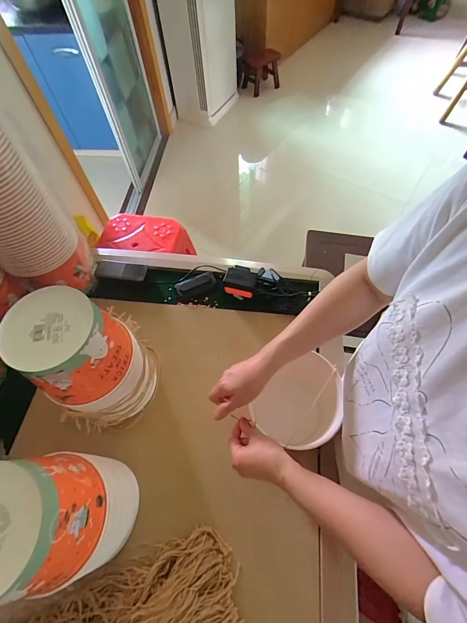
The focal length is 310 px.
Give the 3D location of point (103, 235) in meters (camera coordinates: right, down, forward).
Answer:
(-0.485, -0.286, 1.137)

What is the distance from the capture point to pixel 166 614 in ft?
1.48

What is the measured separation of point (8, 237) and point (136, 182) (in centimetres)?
181.5

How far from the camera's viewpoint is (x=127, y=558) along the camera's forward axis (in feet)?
1.70

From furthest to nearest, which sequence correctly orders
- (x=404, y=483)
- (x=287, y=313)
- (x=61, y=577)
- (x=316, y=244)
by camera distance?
1. (x=316, y=244)
2. (x=287, y=313)
3. (x=61, y=577)
4. (x=404, y=483)

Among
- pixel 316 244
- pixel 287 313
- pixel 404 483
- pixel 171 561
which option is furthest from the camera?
pixel 316 244

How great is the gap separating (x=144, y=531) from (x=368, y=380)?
464mm

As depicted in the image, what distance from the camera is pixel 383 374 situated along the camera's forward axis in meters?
0.35

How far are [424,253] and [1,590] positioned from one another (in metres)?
0.53

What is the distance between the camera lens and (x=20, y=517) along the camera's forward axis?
0.33 metres

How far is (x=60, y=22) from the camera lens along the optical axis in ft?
5.03

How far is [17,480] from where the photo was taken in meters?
0.34

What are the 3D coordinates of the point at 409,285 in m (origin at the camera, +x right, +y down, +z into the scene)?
(0.200, -0.031, 0.351)

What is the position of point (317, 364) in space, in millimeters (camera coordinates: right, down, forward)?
(173, 109, 640)

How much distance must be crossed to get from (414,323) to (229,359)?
482mm

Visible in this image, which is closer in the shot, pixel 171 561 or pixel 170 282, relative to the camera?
pixel 171 561

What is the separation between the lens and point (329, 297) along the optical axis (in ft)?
1.51

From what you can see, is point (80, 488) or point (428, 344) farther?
point (80, 488)

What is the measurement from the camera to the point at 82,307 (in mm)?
447

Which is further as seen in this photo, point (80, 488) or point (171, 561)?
point (171, 561)

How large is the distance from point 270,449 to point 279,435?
18.6 cm

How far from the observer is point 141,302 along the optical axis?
0.77 m

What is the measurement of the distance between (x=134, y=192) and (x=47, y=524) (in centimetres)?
224.8
